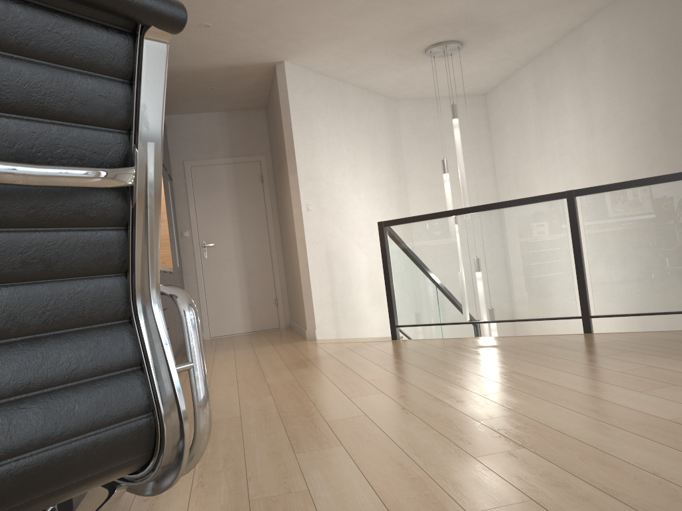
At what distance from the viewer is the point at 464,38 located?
5.68 m

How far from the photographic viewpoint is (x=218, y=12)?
451 cm

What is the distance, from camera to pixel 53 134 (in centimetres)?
63

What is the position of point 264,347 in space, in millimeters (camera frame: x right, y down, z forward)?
(-710, 859, 5501)

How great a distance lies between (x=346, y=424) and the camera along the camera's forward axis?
8.16ft

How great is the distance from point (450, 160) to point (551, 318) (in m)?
3.83

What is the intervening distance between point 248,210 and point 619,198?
14.3 feet

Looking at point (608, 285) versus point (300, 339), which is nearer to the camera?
point (608, 285)

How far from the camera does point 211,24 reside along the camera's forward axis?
185 inches

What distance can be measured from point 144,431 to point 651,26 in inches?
211

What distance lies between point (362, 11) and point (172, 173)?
3255 millimetres

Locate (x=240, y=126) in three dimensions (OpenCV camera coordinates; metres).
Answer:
(-1.23, -1.56, 7.17)

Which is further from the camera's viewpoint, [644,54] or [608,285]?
[644,54]

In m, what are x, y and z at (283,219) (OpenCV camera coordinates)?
(-0.65, -0.40, 6.68)

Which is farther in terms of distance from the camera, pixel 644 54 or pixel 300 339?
pixel 300 339

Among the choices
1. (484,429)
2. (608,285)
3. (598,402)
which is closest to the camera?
(484,429)

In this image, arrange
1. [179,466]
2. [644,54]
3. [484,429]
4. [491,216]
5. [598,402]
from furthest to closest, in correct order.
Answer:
[644,54], [491,216], [598,402], [484,429], [179,466]

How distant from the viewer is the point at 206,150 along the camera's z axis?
7085 mm

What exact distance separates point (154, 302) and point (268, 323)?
21.2 feet

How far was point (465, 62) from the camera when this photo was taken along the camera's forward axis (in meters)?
6.38

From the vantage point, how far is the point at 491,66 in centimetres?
662

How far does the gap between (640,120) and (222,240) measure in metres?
4.57

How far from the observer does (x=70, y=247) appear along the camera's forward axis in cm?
66
